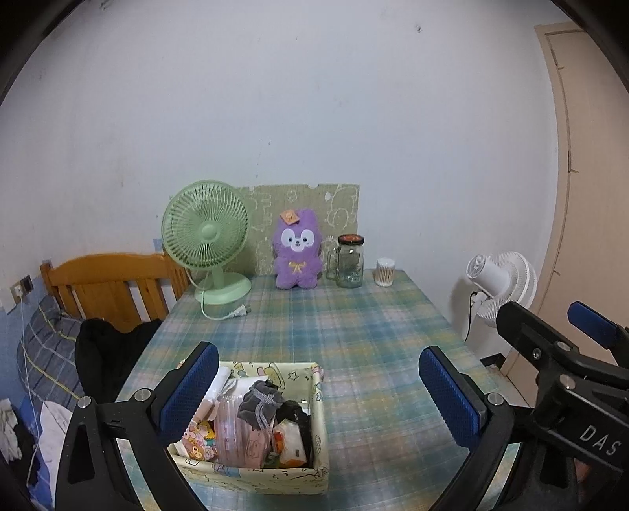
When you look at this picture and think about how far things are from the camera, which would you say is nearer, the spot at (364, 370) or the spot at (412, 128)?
The nearer one is the spot at (364, 370).
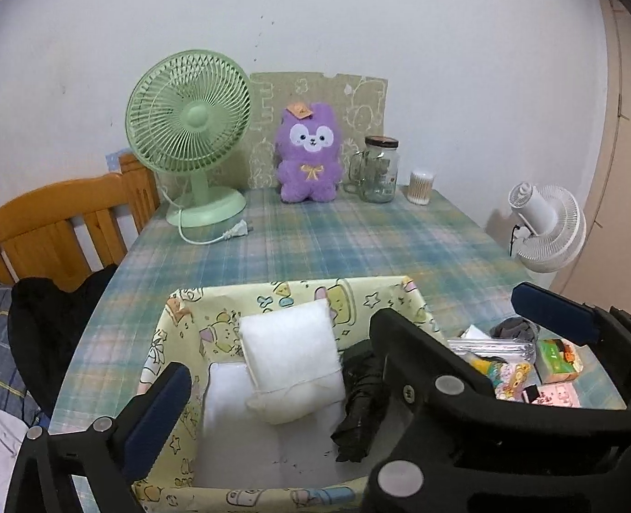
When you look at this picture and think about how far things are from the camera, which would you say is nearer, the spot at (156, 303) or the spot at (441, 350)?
The nearer one is the spot at (441, 350).
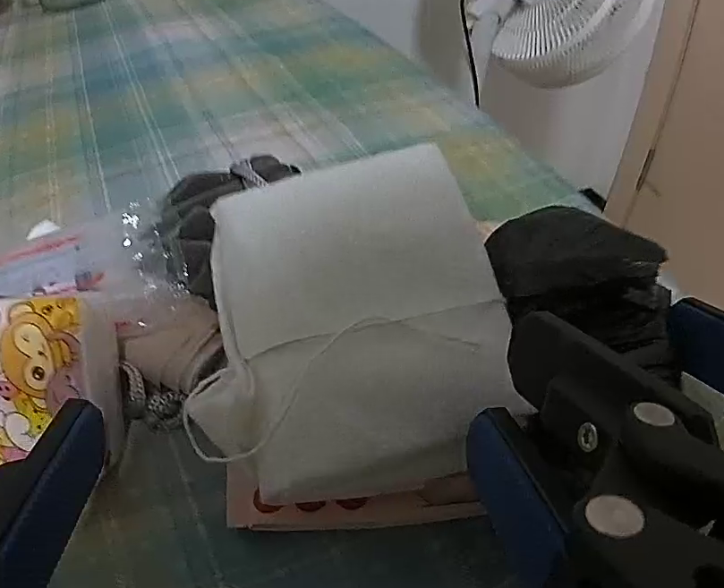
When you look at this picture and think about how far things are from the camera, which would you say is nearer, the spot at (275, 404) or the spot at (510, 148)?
The nearer one is the spot at (275, 404).
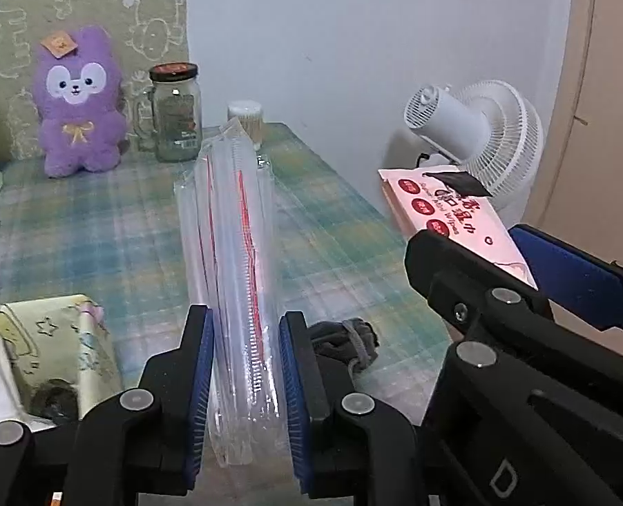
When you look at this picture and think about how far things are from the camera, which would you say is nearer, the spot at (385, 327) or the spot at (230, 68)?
The nearer one is the spot at (385, 327).
